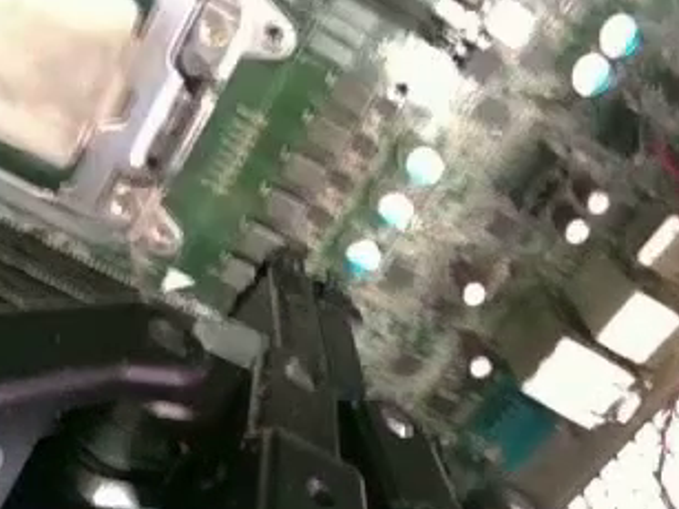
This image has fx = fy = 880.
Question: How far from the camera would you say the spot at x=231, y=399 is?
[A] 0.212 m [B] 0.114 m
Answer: [B] 0.114 m

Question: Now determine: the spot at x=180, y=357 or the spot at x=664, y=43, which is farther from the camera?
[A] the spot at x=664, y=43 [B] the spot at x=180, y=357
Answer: [A] the spot at x=664, y=43

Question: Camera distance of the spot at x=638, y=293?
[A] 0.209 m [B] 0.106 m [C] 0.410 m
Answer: [A] 0.209 m

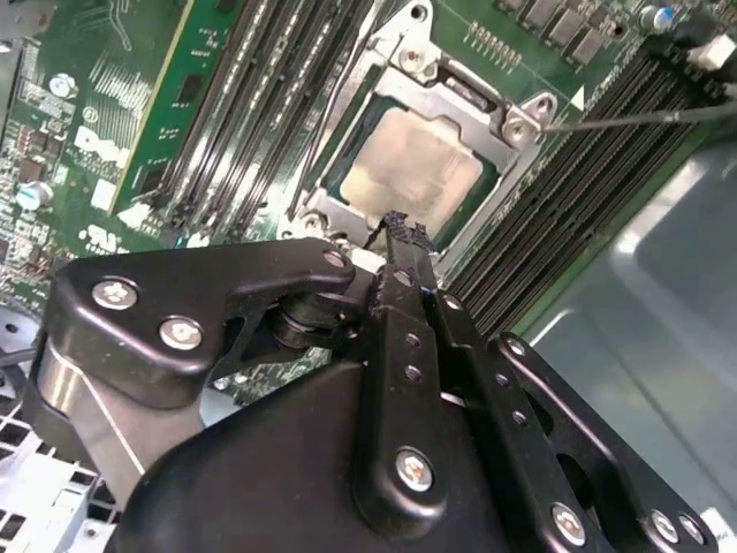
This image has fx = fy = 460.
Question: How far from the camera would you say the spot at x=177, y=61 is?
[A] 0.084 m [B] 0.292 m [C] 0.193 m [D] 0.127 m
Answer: [D] 0.127 m

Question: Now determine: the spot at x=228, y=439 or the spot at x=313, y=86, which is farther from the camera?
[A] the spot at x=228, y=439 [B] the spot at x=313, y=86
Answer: [B] the spot at x=313, y=86

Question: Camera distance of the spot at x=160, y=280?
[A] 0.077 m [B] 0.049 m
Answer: [A] 0.077 m

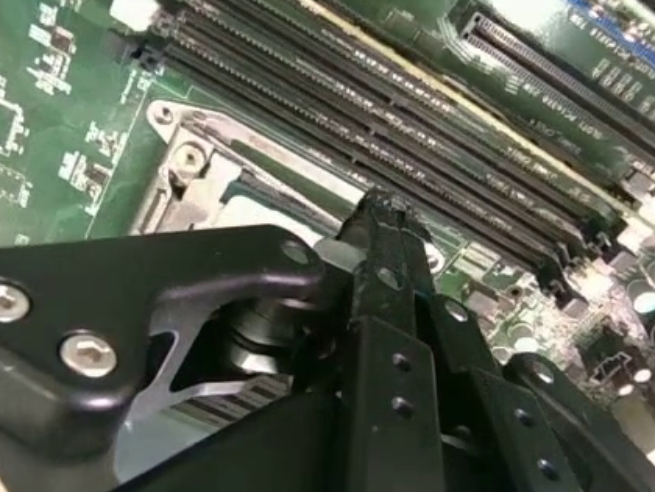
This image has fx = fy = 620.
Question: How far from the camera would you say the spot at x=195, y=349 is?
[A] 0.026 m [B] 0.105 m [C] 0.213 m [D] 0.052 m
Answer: [B] 0.105 m

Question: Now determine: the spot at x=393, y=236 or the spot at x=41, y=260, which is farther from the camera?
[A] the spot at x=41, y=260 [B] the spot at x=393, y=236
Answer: [B] the spot at x=393, y=236

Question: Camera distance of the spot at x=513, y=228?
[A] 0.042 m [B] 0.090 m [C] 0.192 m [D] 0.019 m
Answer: [C] 0.192 m

